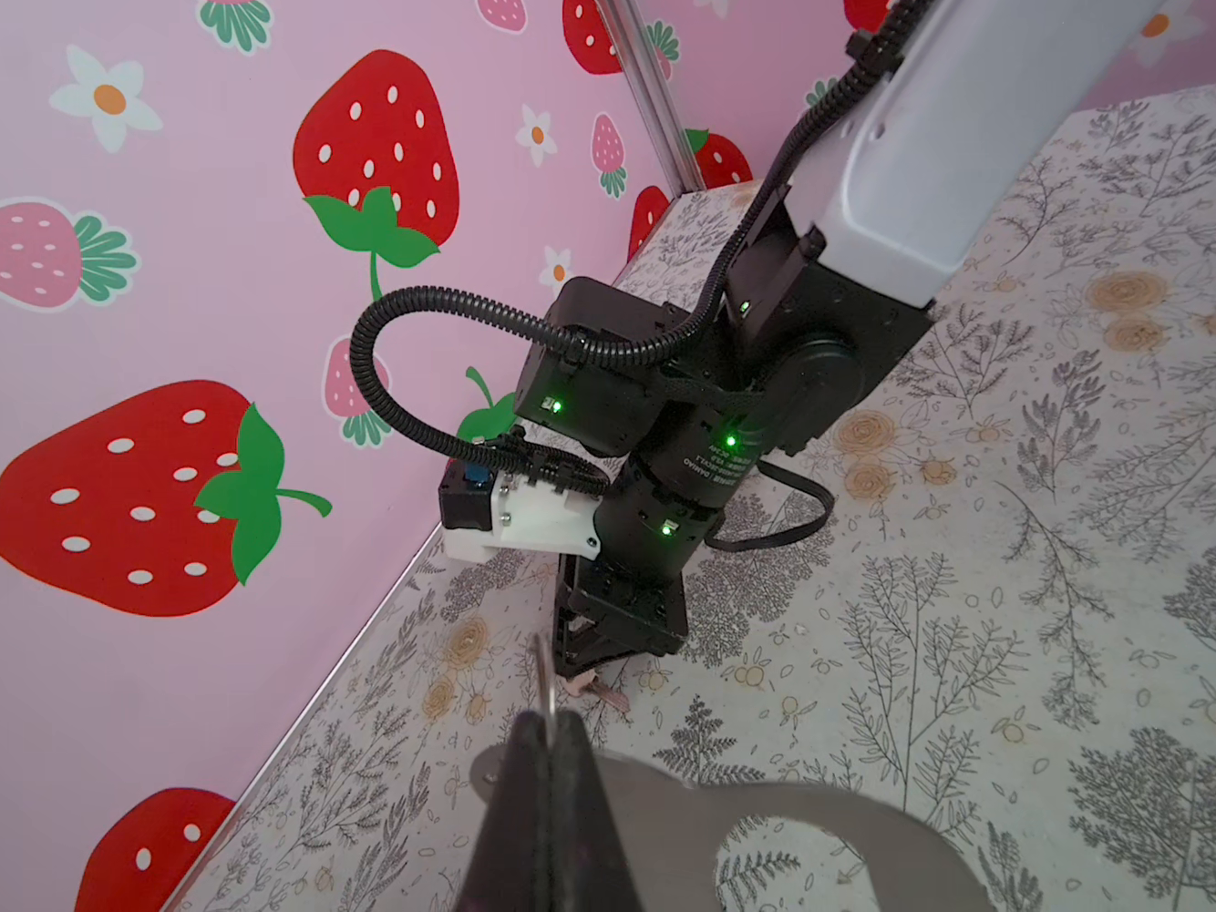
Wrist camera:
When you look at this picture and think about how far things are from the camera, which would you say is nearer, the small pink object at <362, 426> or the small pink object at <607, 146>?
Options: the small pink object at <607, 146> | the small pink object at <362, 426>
the small pink object at <362, 426>
